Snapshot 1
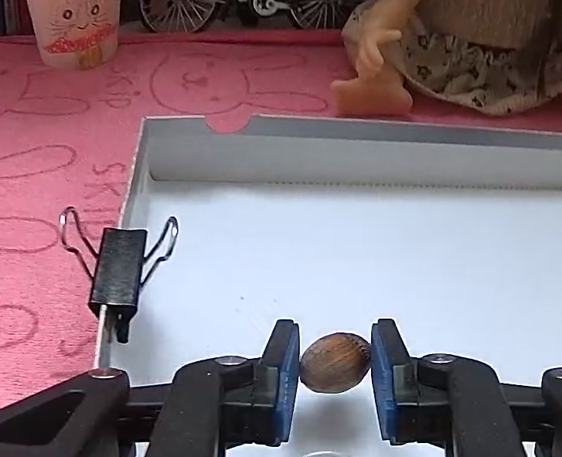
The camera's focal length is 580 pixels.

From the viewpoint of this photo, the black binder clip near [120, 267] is 17.9 cm away.
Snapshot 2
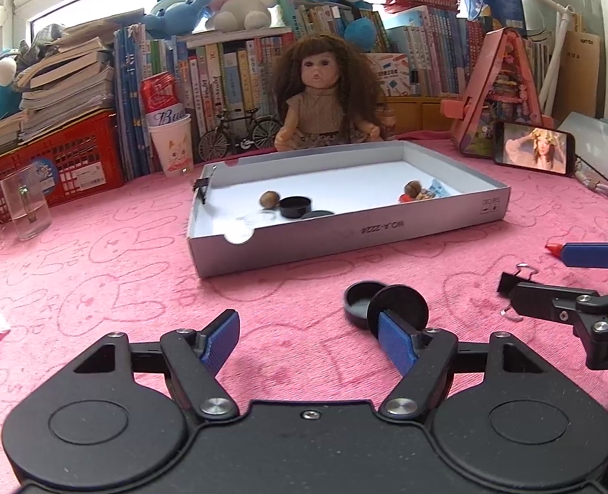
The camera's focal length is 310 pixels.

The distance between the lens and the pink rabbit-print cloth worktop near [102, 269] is 25.8 cm.
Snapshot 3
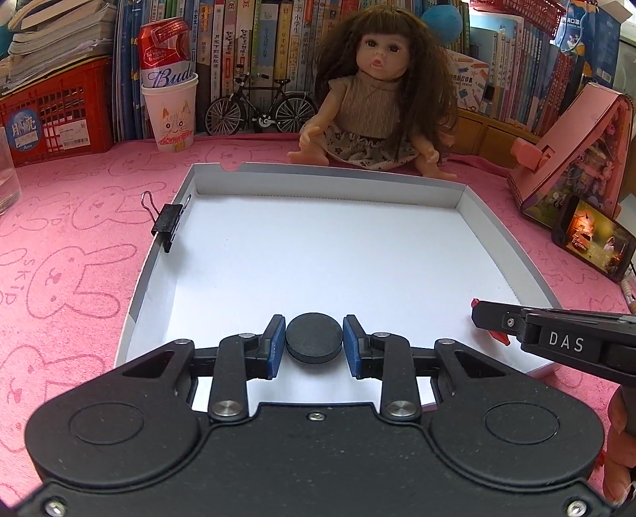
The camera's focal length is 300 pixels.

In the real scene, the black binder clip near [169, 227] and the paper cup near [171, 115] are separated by 22.1 cm, point to point.
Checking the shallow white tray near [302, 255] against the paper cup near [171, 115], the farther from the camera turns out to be the paper cup.
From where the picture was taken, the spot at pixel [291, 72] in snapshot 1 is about 36.6 cm away.
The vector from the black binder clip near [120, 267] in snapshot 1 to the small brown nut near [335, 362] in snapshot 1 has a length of 7.3 cm.
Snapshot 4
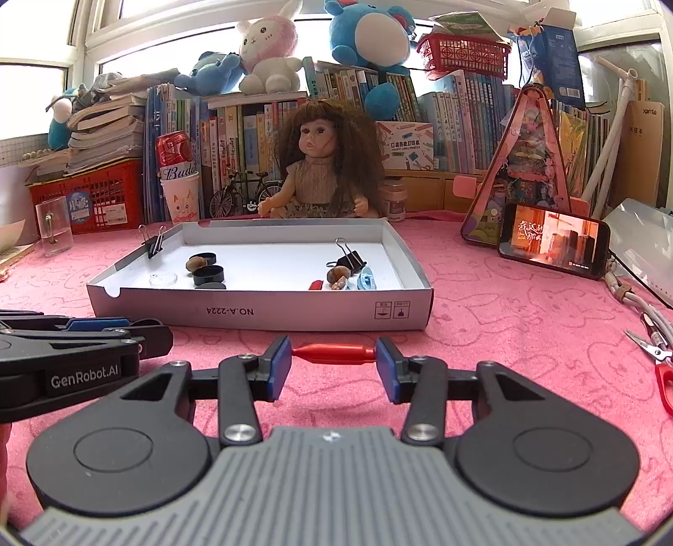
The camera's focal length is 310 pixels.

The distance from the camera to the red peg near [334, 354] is 14.6 cm.
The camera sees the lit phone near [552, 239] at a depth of 35.2 cm.
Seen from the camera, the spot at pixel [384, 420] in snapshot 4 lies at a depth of 15.7 cm.
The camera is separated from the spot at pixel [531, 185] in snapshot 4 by 38.8 cm.
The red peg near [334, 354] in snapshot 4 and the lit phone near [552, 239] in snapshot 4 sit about 37.3 cm from each other.
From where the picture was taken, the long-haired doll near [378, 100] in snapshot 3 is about 34.1 cm away.
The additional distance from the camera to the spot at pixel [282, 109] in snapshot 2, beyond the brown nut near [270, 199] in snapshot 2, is 21.9 cm.
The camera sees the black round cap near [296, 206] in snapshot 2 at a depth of 31.5 cm.
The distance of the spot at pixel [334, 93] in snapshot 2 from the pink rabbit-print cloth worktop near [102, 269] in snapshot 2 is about 44.8 cm.
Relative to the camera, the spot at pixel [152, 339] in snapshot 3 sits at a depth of 14.7 cm.
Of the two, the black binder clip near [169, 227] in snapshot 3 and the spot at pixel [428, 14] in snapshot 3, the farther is the spot at pixel [428, 14] in snapshot 3.
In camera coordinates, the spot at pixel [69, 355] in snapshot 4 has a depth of 7.8 cm.
